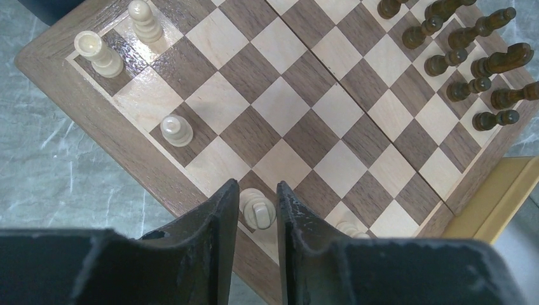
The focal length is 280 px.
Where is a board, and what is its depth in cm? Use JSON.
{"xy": [315, 108], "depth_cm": 19.3}
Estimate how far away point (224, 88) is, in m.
0.180
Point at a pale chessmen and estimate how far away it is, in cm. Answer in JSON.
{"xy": [92, 47], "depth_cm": 13.7}
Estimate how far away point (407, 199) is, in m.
0.205
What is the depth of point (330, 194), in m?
0.192
